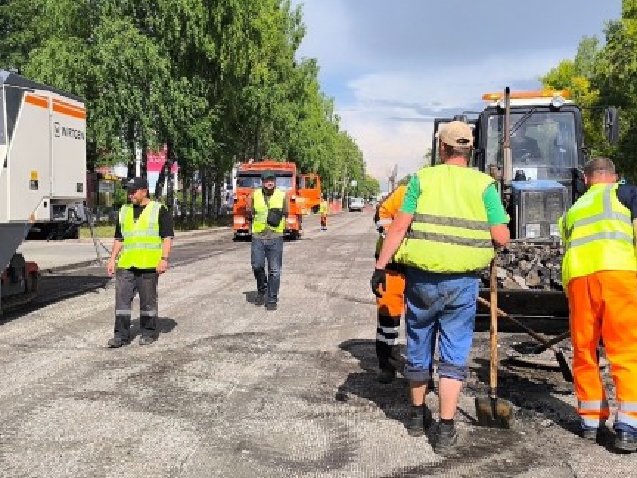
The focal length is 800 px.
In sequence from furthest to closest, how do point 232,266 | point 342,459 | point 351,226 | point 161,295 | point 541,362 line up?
point 351,226 > point 232,266 > point 161,295 > point 541,362 > point 342,459

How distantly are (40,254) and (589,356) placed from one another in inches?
635

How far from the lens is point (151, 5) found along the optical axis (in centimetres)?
2802

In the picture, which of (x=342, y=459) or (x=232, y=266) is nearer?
(x=342, y=459)

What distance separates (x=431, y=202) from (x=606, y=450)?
1.79 meters

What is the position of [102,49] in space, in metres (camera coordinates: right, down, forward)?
(-7.05, -6.18, 26.10)

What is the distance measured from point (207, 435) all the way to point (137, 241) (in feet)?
11.1

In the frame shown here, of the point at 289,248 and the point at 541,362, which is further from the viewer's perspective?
the point at 289,248

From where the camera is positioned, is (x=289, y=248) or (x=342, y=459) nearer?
(x=342, y=459)

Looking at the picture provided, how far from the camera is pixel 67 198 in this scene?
10.00m

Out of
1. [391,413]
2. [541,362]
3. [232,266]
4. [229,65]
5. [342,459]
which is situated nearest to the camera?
[342,459]

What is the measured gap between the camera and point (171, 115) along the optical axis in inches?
1078

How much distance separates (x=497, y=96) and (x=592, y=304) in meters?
6.68

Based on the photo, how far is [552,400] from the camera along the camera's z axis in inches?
234

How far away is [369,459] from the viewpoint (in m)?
4.51

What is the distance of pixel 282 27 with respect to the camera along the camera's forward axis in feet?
132

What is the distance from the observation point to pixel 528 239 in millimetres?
8119

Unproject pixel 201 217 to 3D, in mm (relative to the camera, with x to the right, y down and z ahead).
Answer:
(-5869, -1070, 40145)

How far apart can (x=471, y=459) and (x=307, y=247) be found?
2003 centimetres

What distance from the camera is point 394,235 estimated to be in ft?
15.7

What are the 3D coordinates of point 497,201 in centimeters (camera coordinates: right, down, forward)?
(105, -22, 475)

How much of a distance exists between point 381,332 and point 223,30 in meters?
24.7

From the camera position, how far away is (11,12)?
102ft
